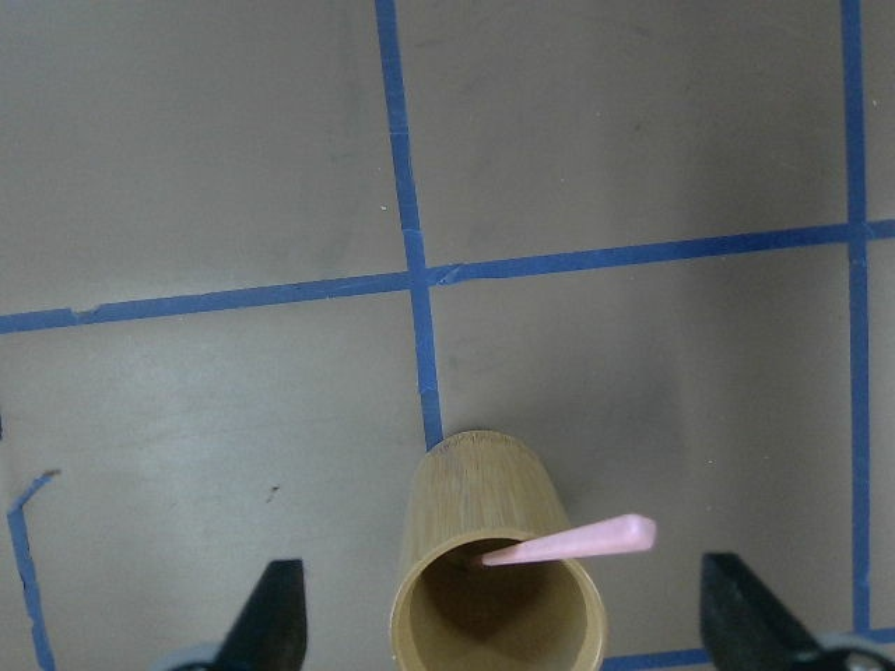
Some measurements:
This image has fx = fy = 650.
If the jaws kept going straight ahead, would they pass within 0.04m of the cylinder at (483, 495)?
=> Yes
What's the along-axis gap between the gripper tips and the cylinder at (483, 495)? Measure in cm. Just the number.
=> 10.8
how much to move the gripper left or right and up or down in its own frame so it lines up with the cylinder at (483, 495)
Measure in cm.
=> right: 0.1; down: 2.1
